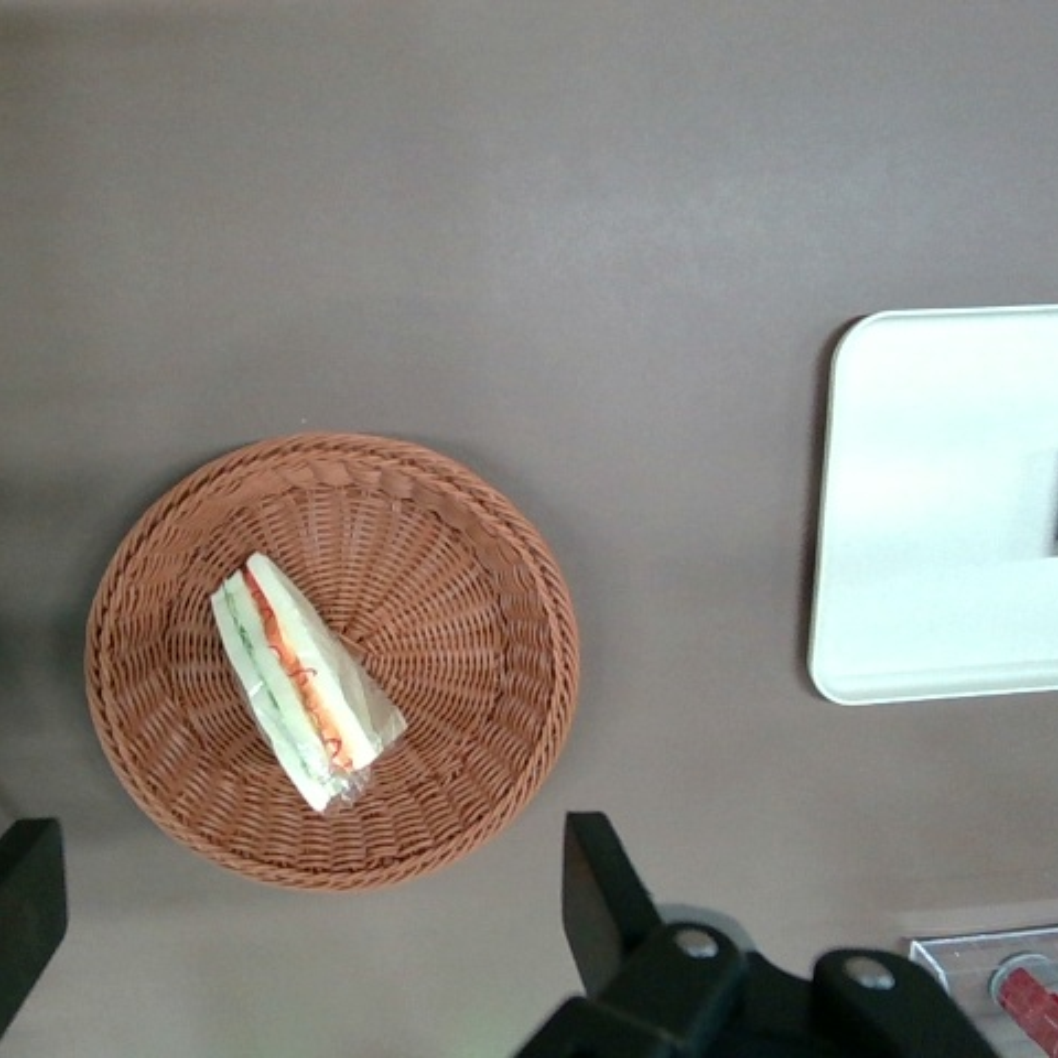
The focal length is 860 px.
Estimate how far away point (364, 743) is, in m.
0.450
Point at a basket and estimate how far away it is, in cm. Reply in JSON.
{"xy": [463, 596], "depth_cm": 54.5}
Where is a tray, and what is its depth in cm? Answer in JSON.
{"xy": [946, 508], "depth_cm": 57.0}
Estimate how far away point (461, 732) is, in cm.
56.9
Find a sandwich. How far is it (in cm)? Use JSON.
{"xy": [300, 706], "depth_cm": 46.4}
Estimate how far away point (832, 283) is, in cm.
52.8
